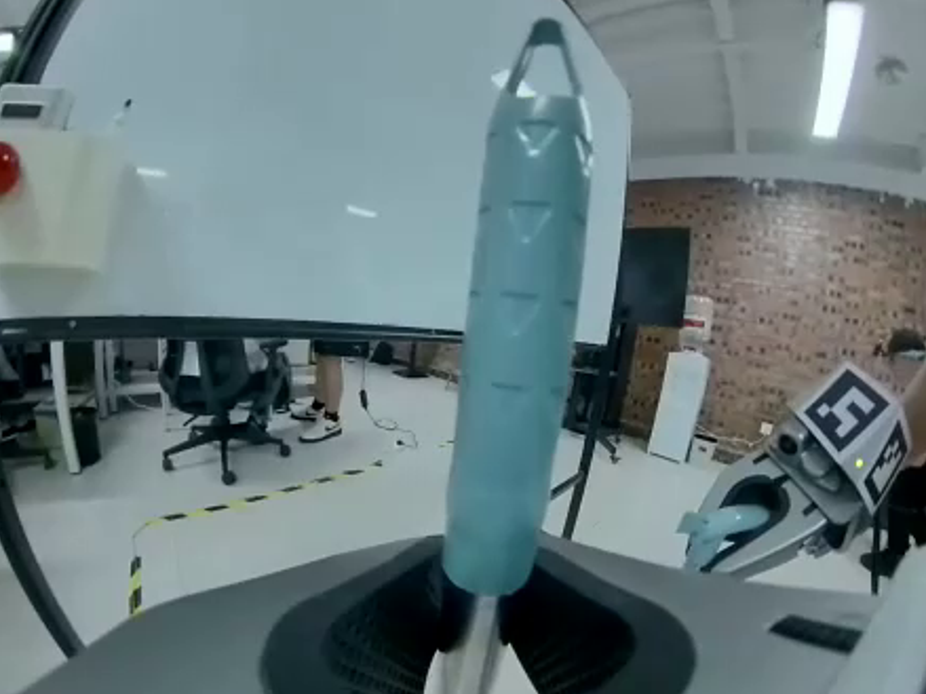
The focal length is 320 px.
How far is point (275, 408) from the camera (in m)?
2.25
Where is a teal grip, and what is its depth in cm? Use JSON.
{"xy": [515, 372], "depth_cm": 6.6}
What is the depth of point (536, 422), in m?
0.07
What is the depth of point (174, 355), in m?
1.16
